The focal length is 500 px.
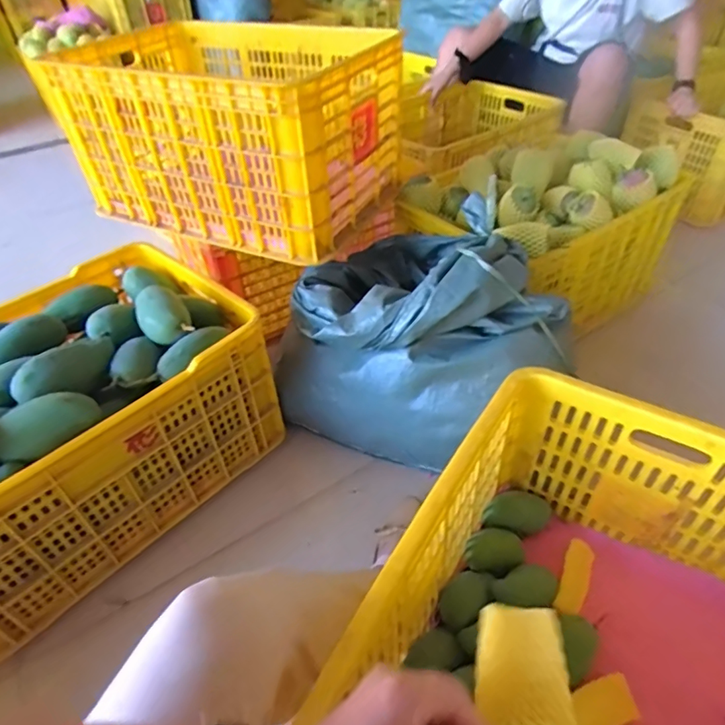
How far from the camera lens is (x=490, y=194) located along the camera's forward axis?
84.5 cm

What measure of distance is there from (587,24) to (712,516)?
5.600 feet

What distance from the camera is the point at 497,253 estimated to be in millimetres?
800

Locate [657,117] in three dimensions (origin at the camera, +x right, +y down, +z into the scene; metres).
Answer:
(0.988, -0.820, 1.679)

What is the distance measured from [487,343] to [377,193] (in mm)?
448

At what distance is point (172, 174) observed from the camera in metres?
0.973

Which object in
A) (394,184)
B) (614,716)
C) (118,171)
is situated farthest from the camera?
(394,184)

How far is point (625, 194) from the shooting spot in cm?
109.6

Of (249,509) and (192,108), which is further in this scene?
(249,509)

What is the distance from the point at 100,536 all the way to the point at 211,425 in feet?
0.762

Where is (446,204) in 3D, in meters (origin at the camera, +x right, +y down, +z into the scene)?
(0.192, -0.358, 1.140)

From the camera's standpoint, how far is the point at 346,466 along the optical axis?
990mm

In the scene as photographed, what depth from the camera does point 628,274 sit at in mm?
1246

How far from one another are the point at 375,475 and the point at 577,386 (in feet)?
1.394

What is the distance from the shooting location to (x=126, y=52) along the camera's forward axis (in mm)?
1101

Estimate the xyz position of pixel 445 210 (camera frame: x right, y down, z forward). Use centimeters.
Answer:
(18.9, -34.6, 114.3)

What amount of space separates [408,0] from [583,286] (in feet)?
6.351

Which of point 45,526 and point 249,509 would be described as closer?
point 45,526

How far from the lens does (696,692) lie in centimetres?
65.3

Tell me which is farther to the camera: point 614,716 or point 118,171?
point 118,171

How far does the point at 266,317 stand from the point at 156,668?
3.053 feet

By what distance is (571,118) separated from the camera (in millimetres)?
1612

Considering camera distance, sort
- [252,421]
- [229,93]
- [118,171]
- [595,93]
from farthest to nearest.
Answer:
[595,93]
[118,171]
[252,421]
[229,93]
